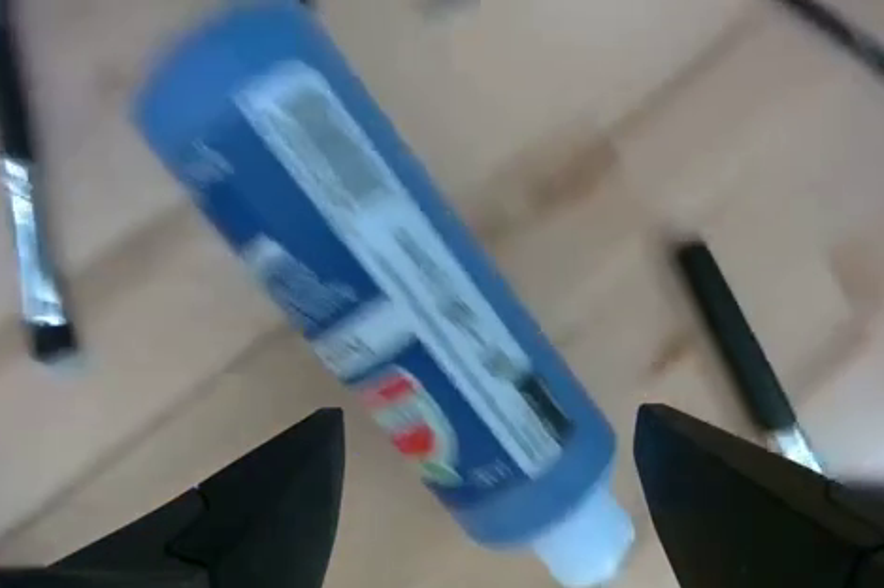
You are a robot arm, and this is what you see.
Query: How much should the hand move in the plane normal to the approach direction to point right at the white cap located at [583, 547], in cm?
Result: Right: 2.5 centimetres, down: 5.1 centimetres
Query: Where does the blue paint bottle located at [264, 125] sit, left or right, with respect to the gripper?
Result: Left
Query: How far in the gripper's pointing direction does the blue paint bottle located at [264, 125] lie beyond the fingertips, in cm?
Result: Around 3.7 centimetres
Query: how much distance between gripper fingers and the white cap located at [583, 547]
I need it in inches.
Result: Around 2.6 inches
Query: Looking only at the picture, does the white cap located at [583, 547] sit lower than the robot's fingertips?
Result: Yes
